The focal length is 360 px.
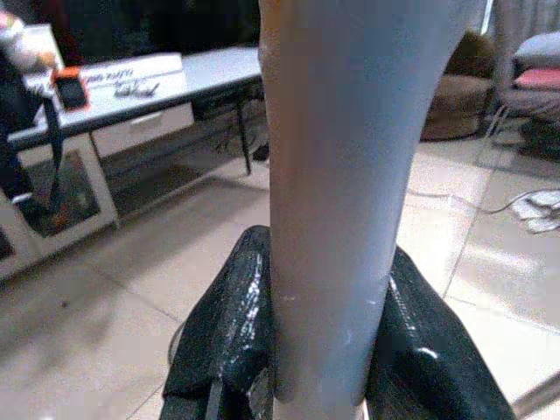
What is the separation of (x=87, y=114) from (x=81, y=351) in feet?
1.999

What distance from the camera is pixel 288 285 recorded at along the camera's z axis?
6.1 cm

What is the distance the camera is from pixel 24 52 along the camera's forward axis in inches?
24.51

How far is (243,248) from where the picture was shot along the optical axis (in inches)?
2.92

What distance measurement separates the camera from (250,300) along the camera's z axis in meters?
0.062

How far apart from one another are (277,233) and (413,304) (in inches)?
1.03

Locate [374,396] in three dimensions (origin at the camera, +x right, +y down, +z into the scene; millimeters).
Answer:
(17, 34, 65)

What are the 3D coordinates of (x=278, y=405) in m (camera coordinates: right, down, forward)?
(-0.001, 0.041, 0.074)

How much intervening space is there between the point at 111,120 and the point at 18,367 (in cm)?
68.3

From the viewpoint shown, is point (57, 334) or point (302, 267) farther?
point (57, 334)

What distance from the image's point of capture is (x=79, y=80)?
731mm

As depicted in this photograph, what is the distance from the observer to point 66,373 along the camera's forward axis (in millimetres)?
867

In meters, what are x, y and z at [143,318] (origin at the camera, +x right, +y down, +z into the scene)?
(-0.384, 0.306, 0.991)

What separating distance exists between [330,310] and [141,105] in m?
0.777

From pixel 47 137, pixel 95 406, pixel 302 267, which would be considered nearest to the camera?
pixel 302 267

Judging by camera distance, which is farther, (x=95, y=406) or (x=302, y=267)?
(x=95, y=406)

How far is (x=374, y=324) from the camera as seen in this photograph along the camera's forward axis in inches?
2.45

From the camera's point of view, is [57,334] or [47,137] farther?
[57,334]

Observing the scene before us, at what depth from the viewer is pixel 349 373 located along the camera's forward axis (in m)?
0.066

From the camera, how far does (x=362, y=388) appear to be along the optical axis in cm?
6.9

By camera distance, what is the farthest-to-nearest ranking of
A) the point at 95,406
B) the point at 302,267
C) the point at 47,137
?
the point at 95,406
the point at 47,137
the point at 302,267

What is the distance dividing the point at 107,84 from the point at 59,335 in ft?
2.253

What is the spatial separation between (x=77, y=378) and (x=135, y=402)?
0.172 metres
